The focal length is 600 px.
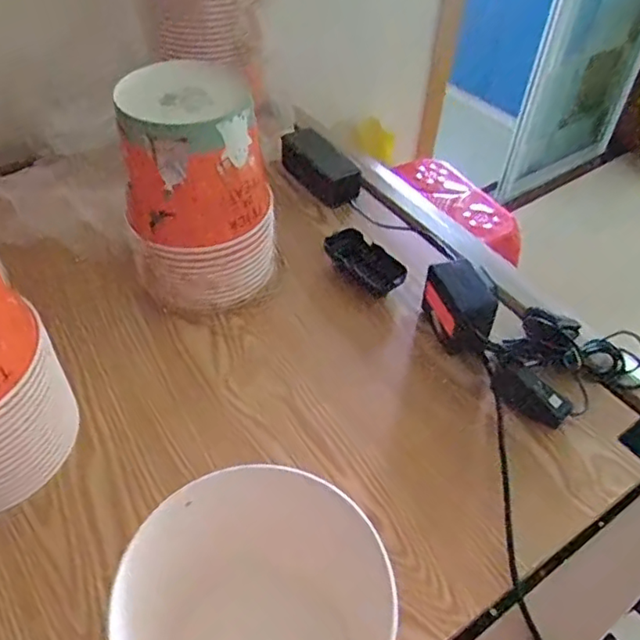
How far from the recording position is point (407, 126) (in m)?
1.62

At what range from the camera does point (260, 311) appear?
0.69m

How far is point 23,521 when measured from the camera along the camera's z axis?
0.51m

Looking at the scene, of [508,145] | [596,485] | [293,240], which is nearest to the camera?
[596,485]

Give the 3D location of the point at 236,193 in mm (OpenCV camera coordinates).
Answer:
(-84, -128, 601)

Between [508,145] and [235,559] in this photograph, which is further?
[508,145]

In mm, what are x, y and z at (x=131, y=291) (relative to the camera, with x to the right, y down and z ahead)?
(-218, -33, 688)

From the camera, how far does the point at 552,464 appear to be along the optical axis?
1.822ft

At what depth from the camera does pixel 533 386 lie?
1.897ft

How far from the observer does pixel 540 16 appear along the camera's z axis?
202.1cm

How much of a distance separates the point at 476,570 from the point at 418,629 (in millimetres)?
68

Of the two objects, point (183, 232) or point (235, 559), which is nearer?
point (235, 559)

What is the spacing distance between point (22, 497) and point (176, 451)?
0.13 metres

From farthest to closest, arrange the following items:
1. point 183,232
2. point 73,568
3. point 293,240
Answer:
point 293,240 > point 183,232 > point 73,568

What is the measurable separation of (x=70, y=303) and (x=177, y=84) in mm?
274

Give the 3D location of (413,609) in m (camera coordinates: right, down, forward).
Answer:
(0.073, 0.225, 0.463)

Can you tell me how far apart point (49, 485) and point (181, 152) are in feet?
1.05

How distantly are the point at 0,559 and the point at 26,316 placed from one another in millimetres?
198

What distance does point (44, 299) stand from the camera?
671 millimetres

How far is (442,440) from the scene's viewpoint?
1.883ft

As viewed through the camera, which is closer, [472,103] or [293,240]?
[293,240]

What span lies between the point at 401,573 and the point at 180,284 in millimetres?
375

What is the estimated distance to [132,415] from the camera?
0.58 m
